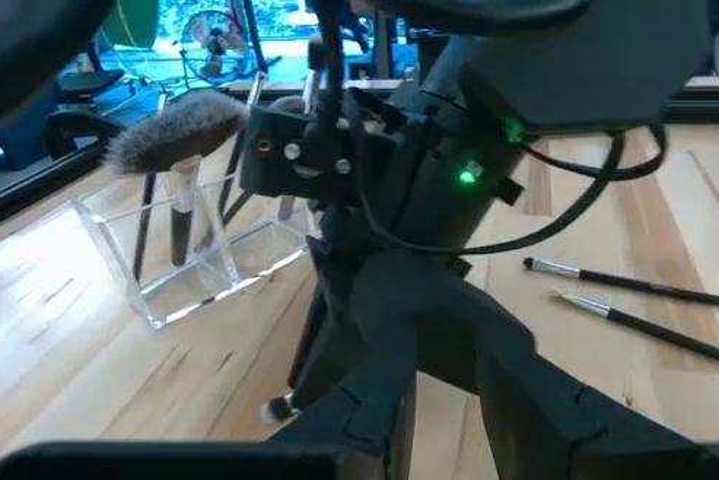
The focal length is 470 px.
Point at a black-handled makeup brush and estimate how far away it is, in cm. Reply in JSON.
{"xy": [164, 145], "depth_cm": 23.8}
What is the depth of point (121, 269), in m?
0.281
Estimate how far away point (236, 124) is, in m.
0.256
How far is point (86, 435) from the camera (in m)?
0.240
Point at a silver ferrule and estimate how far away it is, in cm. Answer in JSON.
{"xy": [540, 264], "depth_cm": 32.5}
